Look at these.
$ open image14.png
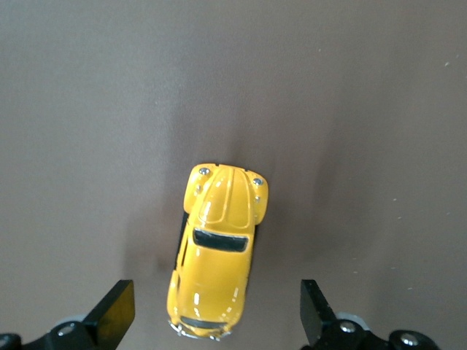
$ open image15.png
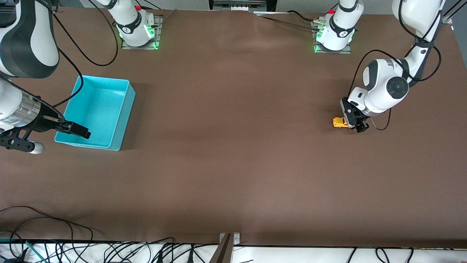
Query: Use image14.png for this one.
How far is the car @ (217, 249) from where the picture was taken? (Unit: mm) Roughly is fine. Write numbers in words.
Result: One hundred fifty-one millimetres.
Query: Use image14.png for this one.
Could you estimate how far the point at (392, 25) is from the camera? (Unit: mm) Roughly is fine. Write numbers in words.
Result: One hundred seventy-two millimetres.
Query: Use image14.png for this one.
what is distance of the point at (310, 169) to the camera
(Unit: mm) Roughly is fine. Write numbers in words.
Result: One hundred eighty millimetres.
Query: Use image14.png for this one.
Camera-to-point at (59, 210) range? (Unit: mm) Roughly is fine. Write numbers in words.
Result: One hundred seventy-two millimetres.
